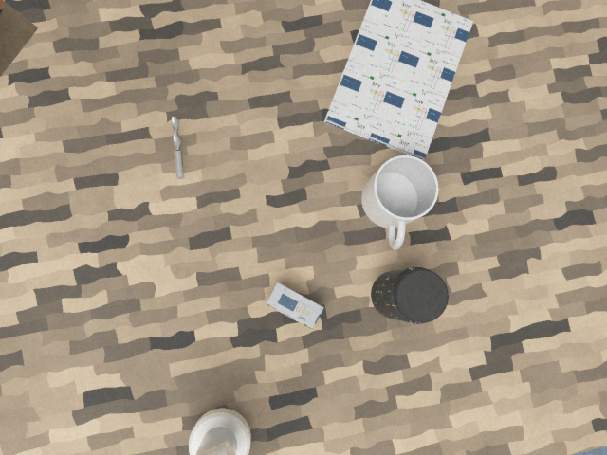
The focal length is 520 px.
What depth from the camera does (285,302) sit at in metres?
0.70

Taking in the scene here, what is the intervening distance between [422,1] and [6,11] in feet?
1.94

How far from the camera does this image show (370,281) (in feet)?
2.49

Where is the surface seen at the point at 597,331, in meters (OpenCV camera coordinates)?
(0.442, 0.156, 0.772)

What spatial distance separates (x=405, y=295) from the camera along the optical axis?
611mm

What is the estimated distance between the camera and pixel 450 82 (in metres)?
0.79

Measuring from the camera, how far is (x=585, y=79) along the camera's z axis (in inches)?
32.32

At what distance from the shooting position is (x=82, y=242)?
0.74 meters

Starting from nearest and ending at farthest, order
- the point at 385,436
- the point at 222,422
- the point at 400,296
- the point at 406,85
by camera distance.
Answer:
the point at 400,296
the point at 222,422
the point at 385,436
the point at 406,85

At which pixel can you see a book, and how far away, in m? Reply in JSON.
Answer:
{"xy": [399, 74], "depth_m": 0.786}

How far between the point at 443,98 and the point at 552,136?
0.608 ft

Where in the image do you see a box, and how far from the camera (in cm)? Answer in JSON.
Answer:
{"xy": [294, 305], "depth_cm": 70.1}

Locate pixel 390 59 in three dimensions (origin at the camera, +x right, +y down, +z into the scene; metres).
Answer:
(0.133, -0.257, 0.788)

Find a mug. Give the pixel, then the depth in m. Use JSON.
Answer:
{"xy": [399, 194], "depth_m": 0.773}

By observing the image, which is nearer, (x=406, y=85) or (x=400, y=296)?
(x=400, y=296)

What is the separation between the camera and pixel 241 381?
729 millimetres

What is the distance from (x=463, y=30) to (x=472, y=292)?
0.40 m

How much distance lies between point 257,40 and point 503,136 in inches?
16.06

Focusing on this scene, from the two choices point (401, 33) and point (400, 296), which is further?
point (401, 33)

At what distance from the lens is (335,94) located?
77.5cm
